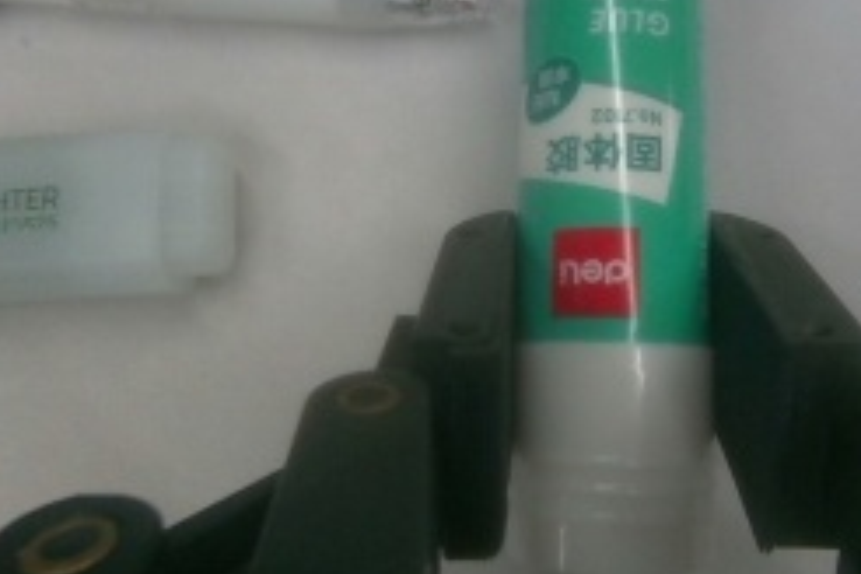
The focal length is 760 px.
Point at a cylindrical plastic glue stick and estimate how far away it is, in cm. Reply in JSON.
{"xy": [617, 400], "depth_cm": 7.3}
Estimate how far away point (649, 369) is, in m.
0.073
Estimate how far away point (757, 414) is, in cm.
7.1
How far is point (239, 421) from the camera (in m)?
0.117
